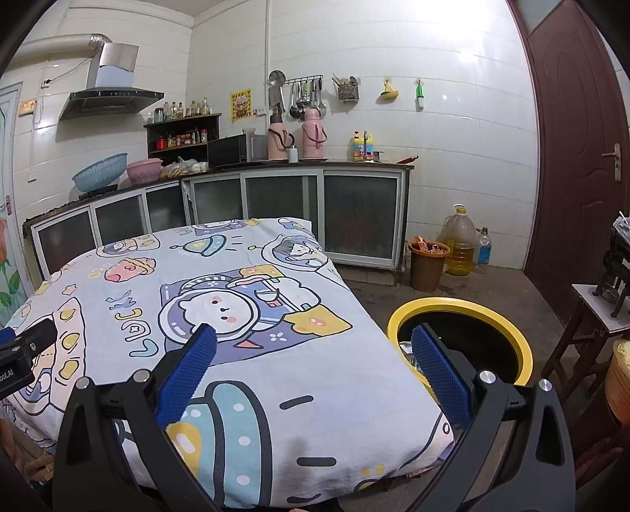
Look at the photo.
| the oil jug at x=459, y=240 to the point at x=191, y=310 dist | 170.4 cm. |
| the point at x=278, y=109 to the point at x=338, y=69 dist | 62.8 cm. |
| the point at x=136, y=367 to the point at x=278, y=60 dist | 238.9 cm. |
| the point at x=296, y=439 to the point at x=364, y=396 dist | 7.5 cm. |
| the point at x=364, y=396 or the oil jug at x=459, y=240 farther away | The oil jug at x=459, y=240. |
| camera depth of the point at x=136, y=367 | 20.8 cm. |
